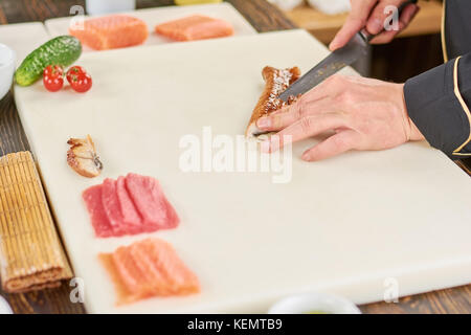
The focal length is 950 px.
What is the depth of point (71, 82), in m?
1.13
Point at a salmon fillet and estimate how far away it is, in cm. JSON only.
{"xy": [149, 271], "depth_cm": 86.1}
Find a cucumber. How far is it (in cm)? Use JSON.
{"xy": [48, 57], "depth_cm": 116.6}
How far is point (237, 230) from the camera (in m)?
0.92
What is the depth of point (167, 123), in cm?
108.4
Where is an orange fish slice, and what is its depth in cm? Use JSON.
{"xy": [111, 31], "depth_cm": 127.9}
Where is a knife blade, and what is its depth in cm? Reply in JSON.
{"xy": [328, 67], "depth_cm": 115.6}
